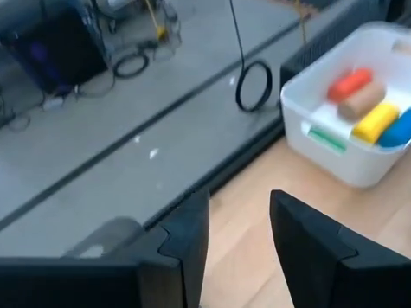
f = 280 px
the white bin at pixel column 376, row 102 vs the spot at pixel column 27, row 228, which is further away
spot at pixel column 27, row 228
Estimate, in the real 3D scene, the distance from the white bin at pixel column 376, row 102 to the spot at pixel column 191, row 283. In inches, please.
15.0
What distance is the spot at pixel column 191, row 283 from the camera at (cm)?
7.0
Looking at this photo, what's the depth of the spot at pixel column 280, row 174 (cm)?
34.7
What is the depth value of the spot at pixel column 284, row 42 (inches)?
79.2
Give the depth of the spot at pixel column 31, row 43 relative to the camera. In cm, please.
187.7
